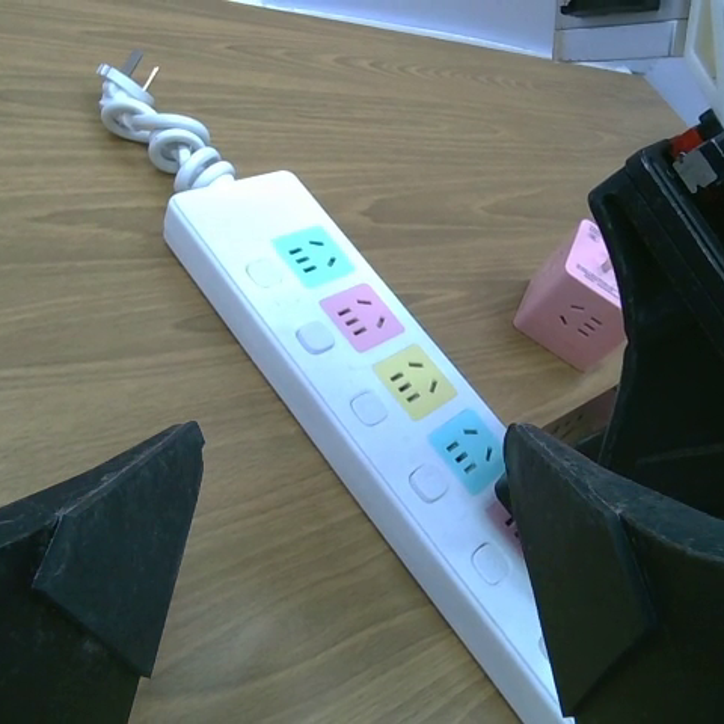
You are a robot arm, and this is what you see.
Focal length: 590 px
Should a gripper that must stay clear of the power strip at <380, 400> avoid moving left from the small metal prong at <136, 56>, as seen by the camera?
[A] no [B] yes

[A] no

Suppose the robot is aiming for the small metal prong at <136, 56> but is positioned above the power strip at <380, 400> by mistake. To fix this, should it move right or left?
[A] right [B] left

[B] left

